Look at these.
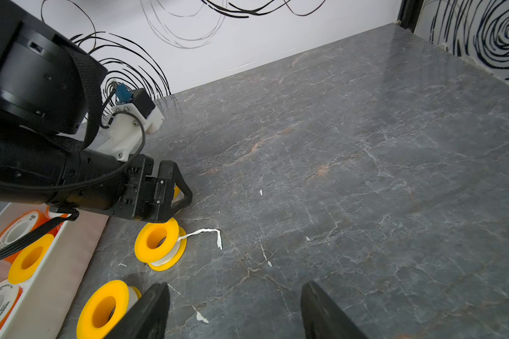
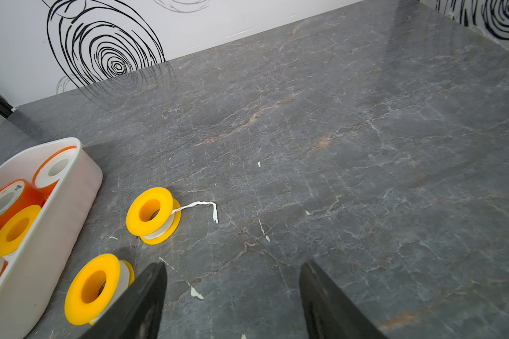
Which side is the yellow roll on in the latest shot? left
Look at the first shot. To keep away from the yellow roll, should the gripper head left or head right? right
